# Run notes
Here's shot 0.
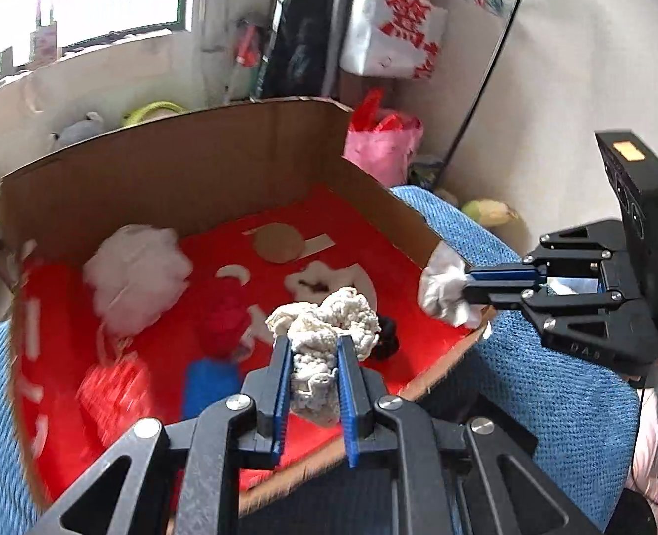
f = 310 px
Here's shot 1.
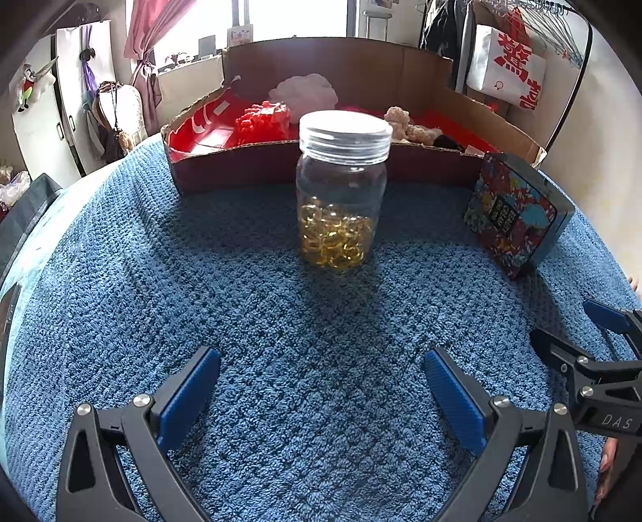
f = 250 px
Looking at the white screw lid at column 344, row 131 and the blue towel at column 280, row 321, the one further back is the blue towel.
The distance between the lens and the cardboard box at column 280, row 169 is 6.7 inches.
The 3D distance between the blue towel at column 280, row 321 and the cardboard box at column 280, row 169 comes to 4.6 inches.
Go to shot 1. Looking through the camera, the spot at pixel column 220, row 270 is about 5.3 inches away.
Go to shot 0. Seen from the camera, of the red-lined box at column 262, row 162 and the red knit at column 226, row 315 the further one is the red-lined box.
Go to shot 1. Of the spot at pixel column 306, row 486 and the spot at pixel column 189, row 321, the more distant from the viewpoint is the spot at pixel column 189, row 321.
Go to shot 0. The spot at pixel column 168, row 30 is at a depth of 41.6 inches.
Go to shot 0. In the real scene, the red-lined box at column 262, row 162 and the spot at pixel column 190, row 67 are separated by 58.1 inches, point to point.
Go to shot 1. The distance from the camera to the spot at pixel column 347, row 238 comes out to 4.8 inches.
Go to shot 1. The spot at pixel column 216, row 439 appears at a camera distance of 3.1 inches.
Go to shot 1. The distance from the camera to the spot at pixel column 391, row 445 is 3.2 inches.
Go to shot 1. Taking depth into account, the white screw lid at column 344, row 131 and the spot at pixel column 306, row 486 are 5.4 inches apart.
